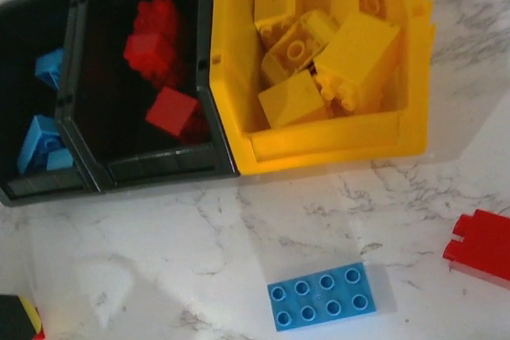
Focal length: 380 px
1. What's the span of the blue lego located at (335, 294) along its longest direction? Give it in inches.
2.5 inches
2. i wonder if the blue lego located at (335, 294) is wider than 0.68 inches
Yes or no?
Yes
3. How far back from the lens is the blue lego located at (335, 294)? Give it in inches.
9.2 inches
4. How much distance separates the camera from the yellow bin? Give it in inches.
8.7 inches
